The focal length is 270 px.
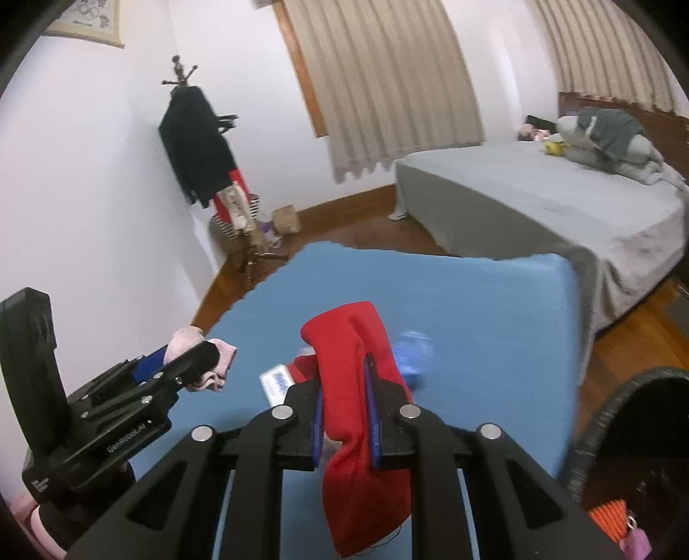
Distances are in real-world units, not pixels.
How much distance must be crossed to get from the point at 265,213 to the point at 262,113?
100.0 cm

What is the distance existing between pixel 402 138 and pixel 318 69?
1.028m

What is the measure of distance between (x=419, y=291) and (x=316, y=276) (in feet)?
0.728

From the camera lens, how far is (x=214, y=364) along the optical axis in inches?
6.11

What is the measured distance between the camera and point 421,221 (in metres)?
1.773

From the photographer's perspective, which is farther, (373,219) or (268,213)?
(268,213)

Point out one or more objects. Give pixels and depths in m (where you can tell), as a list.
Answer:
- dark round bin [637,457]
- white packet [278,381]
- red sock [358,388]: 0.110 m
- pink sock [187,340]: 0.156 m
- crumpled blue plastic bag [411,358]: 0.237 m

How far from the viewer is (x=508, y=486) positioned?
0.045 meters

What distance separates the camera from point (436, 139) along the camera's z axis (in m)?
2.148

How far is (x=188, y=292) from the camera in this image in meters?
1.327

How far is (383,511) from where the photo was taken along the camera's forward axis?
0.277 ft

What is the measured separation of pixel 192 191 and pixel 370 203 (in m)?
1.617

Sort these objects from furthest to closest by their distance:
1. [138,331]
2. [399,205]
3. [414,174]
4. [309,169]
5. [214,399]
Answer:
[309,169] → [399,205] → [414,174] → [138,331] → [214,399]

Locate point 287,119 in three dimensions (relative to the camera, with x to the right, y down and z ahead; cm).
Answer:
(-51.3, -155.5, 196.9)

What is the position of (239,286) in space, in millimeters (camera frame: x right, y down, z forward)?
(-779, -52, 1842)

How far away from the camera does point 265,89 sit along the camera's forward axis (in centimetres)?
176.1

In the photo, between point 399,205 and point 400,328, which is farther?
point 399,205

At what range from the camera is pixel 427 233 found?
5.669 feet
